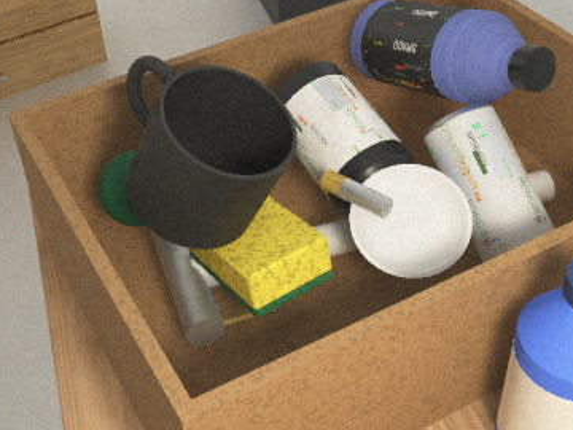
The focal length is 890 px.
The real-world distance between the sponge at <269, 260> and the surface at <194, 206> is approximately 6 cm.
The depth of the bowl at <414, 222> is 61 cm.
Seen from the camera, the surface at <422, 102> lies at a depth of 82 cm.
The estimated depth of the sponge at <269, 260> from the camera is 56 cm.
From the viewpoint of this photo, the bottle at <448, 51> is 62 cm away.
